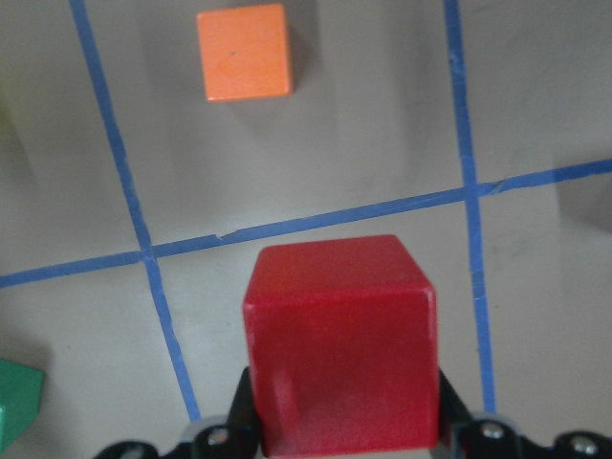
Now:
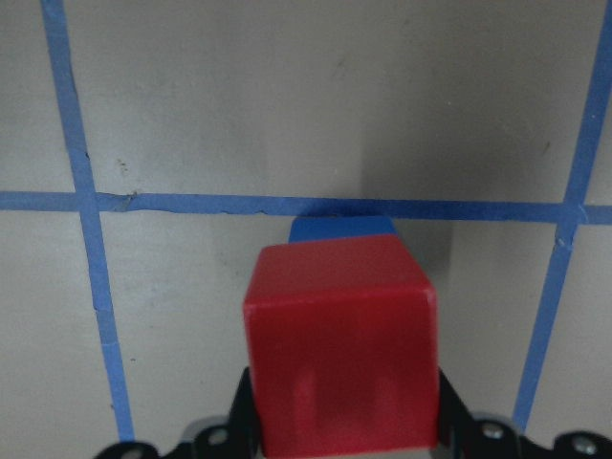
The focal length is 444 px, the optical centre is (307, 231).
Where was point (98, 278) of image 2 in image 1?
[475, 247]
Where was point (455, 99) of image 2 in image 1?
out of view
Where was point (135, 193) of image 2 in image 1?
[505, 178]
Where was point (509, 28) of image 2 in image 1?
out of view
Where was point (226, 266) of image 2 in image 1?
[568, 218]
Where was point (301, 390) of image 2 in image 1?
moved
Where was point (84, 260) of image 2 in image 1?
[466, 235]
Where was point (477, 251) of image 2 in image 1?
out of view
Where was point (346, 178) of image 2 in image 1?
out of view
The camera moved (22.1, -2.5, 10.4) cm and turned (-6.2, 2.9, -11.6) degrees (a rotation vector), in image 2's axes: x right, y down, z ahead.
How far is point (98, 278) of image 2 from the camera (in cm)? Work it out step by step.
Match in image 1: (475, 247)
Lens distortion: small
Without the rotation = (475, 247) rotated by (6.2, -2.9, 11.6) degrees = (448, 230)
Parallax in x = 448 - 98 = 350 px
Pixels from centre = 448 - 307 = 141 px
Depth = (focal length · move right - pixels from centre · move ahead) / parallax = (444 · 22.1 - 141 · 10.4) / 350 = (9812.4 - 1466.4) / 350 = 8346 / 350 = 23.8 cm
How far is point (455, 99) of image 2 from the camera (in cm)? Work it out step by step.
Match in image 1: out of view, so can't triangulate
Depth by eye ≈ 19.8 cm
